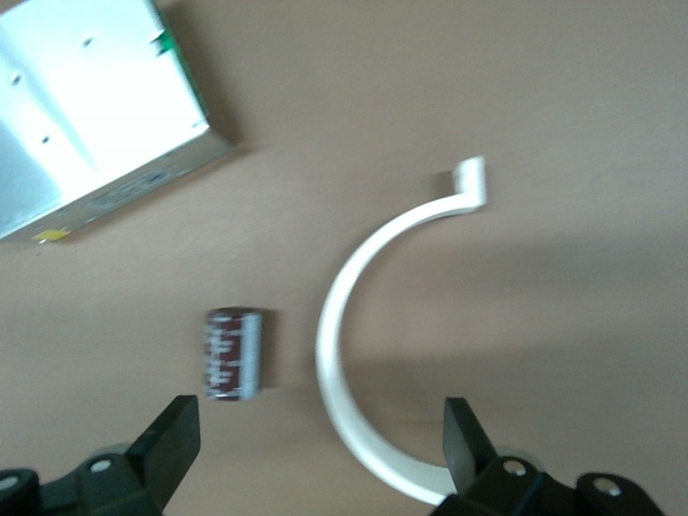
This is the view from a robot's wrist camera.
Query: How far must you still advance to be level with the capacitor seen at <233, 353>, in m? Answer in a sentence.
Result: Measured along the approach axis, the fingertips are short of the capacitor seen at <233, 353> by 0.055 m.
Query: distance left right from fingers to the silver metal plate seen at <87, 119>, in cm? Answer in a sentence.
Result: For the fingers to line up with the silver metal plate seen at <87, 119>, the hand should shift 12.0 cm left.
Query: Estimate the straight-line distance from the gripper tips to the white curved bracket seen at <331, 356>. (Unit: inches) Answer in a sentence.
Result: Measured at the fingertips, my distance to the white curved bracket seen at <331, 356> is 2.2 in.
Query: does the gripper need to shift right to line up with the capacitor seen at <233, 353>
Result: nope
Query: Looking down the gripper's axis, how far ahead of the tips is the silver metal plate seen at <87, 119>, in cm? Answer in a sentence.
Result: The gripper's remaining advance to be level with the silver metal plate seen at <87, 119> is 5.5 cm.
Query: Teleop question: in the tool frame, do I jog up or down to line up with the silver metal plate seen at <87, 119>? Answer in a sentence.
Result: In the gripper frame, pointing straight at the silver metal plate seen at <87, 119> requires the gripper to move up.
